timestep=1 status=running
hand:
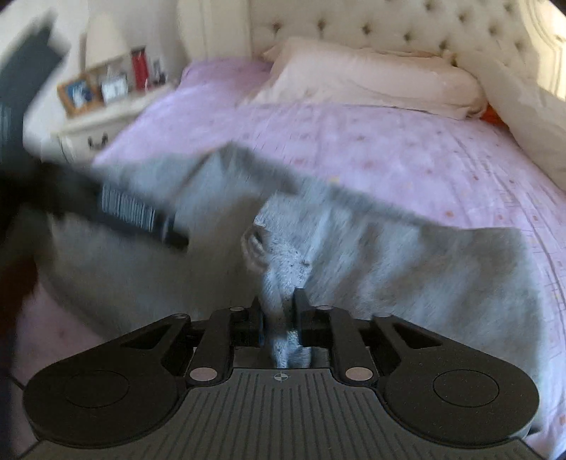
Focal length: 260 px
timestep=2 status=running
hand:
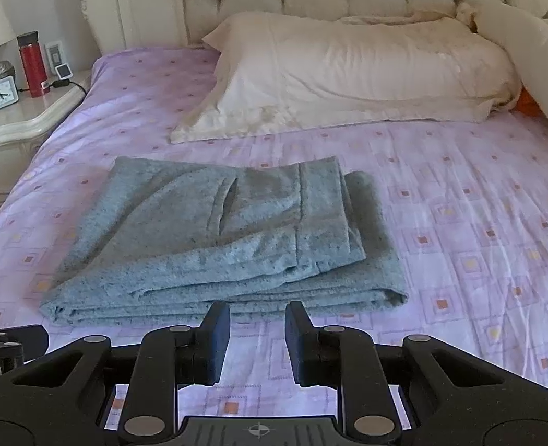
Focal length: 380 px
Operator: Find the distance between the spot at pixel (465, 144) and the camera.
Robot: 54.4 cm
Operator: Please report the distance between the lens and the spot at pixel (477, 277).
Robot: 31.9 cm
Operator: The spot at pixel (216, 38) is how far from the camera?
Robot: 86.2 cm
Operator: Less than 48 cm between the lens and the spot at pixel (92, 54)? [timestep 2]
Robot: nope
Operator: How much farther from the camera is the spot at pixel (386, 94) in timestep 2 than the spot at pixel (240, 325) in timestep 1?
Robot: 56.1 cm
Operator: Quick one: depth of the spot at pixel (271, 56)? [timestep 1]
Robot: 75.0 cm
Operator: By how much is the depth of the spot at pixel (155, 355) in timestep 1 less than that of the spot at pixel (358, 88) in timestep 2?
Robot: 58.5 cm
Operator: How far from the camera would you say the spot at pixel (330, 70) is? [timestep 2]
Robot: 64.0 cm
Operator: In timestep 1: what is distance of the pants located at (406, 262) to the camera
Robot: 16.0 cm
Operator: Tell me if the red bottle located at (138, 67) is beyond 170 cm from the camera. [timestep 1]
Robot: nope
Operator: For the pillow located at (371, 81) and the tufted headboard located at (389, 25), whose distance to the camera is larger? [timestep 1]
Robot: the tufted headboard
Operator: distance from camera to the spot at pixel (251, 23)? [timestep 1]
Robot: 72.3 cm
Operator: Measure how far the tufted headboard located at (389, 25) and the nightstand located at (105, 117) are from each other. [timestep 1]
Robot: 101.1 cm
